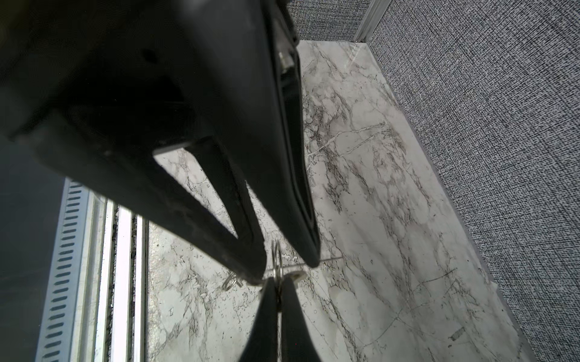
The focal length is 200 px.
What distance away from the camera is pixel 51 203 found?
1.167ft

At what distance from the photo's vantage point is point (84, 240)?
34.4cm

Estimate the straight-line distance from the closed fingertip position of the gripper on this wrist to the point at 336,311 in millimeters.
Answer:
356

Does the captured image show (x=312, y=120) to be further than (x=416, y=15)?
No

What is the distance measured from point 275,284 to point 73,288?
415mm

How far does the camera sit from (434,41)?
562 millimetres

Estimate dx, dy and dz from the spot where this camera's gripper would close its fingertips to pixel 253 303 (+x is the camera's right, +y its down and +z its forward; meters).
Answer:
(-0.048, 0.163, 0.263)

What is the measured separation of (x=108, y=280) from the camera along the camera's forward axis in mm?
331

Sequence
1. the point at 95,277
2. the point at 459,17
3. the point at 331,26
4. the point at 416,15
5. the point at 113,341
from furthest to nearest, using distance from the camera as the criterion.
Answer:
the point at 331,26 > the point at 416,15 > the point at 459,17 > the point at 95,277 > the point at 113,341

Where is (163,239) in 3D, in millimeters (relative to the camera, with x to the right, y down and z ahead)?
(-213, 112, 368)

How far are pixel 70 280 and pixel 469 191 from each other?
852mm

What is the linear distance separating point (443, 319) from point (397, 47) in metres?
0.72

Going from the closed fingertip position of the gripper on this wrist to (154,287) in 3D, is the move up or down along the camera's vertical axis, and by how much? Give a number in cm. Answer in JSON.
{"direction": "down", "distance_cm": 12.8}

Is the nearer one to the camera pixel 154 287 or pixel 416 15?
pixel 154 287

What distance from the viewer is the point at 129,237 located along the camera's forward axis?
359mm

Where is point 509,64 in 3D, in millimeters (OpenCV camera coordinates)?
(486, -217, 430)

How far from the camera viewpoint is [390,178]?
52.3 cm

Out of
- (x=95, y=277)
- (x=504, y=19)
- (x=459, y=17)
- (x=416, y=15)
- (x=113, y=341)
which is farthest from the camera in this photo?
(x=416, y=15)

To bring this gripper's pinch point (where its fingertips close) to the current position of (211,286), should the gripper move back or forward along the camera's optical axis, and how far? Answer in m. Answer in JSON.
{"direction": "forward", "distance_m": 0.260}

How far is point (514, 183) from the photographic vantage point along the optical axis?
44.6 centimetres

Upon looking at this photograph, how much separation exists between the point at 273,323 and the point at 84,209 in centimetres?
45.7

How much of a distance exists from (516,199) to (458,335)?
301mm

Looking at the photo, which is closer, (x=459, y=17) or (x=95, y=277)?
(x=95, y=277)

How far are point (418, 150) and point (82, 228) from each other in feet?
2.59

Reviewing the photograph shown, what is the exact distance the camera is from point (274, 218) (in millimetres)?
66

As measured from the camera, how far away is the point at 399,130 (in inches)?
23.66

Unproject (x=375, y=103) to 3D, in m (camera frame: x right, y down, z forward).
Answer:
(0.293, -0.203, 0.626)
